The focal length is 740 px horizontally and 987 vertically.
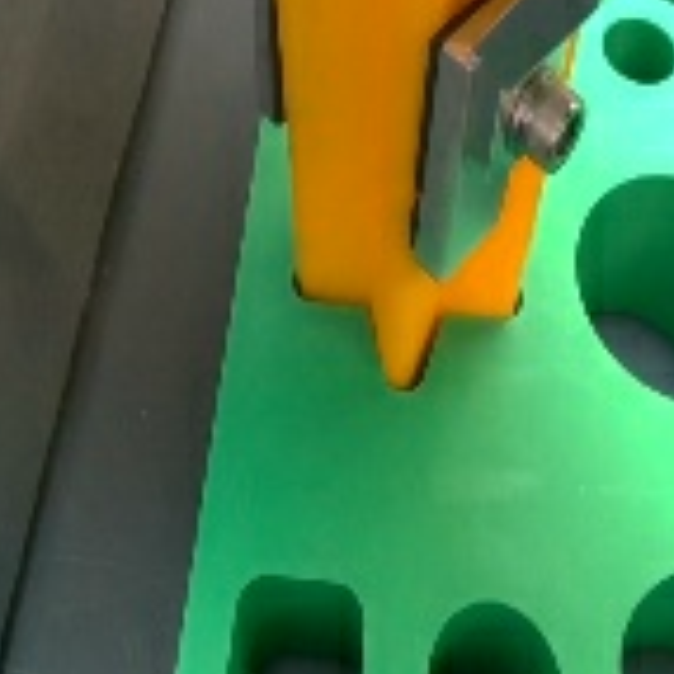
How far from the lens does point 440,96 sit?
0.385 ft

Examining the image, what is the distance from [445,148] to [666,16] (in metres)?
0.14

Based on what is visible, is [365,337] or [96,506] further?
[96,506]

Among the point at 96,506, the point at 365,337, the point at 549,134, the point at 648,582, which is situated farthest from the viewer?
the point at 96,506

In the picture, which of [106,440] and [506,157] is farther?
[106,440]

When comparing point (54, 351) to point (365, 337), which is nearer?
point (365, 337)

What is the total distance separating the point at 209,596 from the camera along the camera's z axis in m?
0.15

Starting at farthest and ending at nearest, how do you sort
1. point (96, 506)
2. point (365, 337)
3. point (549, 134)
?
point (96, 506) > point (365, 337) > point (549, 134)

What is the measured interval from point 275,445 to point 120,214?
12.8cm

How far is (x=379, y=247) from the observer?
148 millimetres

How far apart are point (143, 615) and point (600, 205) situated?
0.15m

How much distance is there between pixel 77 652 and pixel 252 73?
0.17 m

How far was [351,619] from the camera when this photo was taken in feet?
0.51

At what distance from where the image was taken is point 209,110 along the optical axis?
0.911 ft

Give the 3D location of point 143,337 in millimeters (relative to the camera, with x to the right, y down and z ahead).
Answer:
(-62, 0, 237)

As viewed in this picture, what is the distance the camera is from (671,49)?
0.22 meters

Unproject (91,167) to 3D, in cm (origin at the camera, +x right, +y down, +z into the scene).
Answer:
(-8.3, -4.3, 24.8)

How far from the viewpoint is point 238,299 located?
0.583 ft

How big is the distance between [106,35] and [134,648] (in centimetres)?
16.3

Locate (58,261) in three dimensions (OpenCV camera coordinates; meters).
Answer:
(-0.088, -0.018, 0.230)

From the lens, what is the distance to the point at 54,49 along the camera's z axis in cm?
24.6

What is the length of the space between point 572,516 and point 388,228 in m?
0.06

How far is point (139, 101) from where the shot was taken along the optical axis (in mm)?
275
